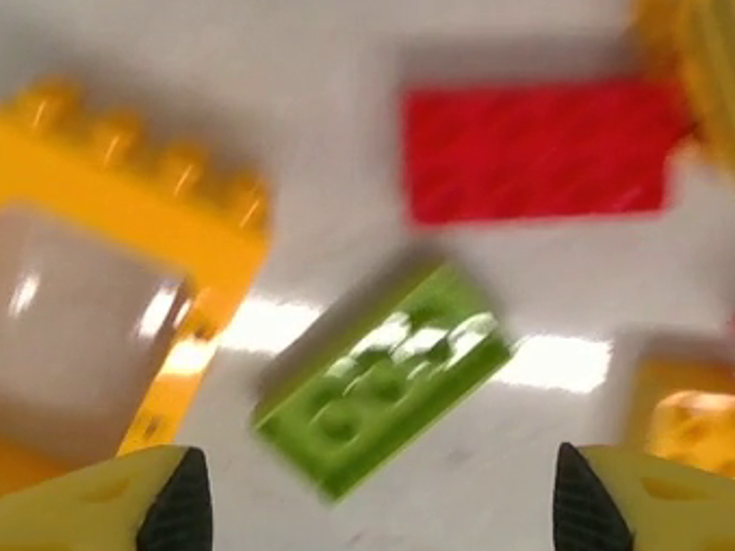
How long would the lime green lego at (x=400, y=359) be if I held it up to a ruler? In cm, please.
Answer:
The real-world length of the lime green lego at (x=400, y=359) comes to approximately 6.5 cm.
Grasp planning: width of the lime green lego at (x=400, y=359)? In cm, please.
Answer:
The estimated width of the lime green lego at (x=400, y=359) is 3.8 cm.
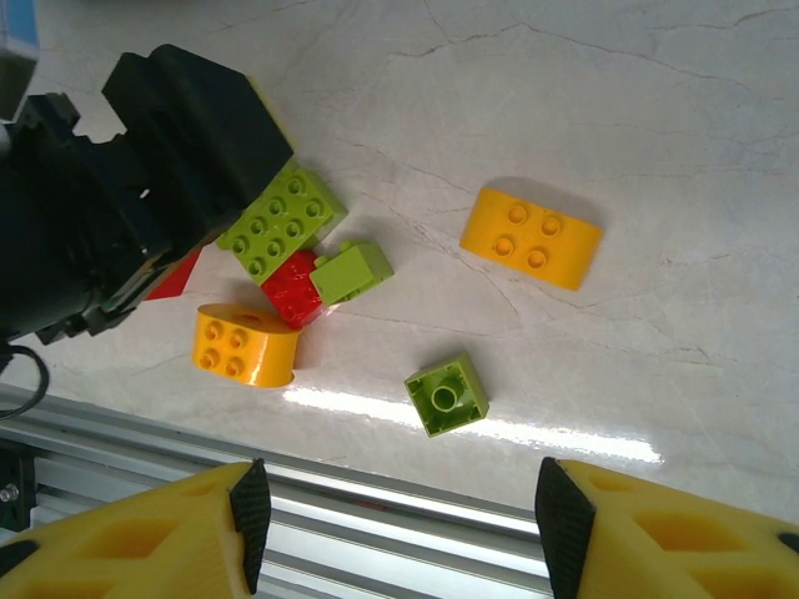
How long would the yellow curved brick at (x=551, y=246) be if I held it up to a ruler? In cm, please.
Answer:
The real-world length of the yellow curved brick at (x=551, y=246) comes to approximately 6.1 cm.
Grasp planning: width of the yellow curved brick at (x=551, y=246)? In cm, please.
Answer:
The estimated width of the yellow curved brick at (x=551, y=246) is 3.1 cm.
